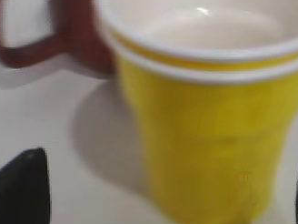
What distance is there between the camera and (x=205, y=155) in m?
0.130

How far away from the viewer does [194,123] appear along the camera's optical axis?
120 mm

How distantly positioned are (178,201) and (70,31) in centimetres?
10.6

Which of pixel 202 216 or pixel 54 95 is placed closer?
pixel 202 216

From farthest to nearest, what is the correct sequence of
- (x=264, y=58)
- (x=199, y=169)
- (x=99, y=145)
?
(x=99, y=145) → (x=199, y=169) → (x=264, y=58)

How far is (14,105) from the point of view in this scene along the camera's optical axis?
21.7 centimetres

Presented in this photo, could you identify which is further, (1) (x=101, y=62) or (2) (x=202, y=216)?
(1) (x=101, y=62)

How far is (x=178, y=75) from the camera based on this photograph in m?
0.107

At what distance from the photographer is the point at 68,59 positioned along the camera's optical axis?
241 mm

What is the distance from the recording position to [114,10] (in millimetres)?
133

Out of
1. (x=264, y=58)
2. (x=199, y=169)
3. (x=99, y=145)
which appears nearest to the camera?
(x=264, y=58)

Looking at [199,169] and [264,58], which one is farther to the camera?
[199,169]

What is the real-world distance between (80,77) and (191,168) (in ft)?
0.358

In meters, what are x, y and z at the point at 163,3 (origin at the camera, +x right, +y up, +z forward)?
(0.005, 0.037, 0.152)

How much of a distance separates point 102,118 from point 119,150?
0.022 m

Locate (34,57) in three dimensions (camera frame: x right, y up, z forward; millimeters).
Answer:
(-56, 27, 220)

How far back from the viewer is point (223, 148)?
0.127 metres

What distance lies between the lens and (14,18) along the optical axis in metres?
0.283

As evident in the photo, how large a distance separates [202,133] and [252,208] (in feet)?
0.156

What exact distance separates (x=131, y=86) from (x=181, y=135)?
1.9 cm

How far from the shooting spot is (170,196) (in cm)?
15.5

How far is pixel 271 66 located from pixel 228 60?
12 millimetres

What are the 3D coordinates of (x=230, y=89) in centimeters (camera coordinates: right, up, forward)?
(2.0, 0.5, 10.8)
